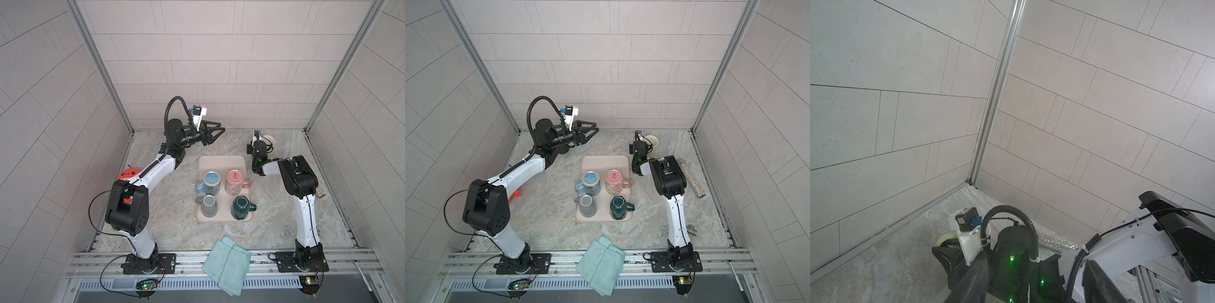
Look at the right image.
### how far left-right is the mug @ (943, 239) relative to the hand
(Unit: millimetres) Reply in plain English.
I need to move sideways to line up with the mug @ (943, 239), and the move is 198 mm to the left.

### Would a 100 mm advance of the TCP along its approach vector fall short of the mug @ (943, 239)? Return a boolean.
True

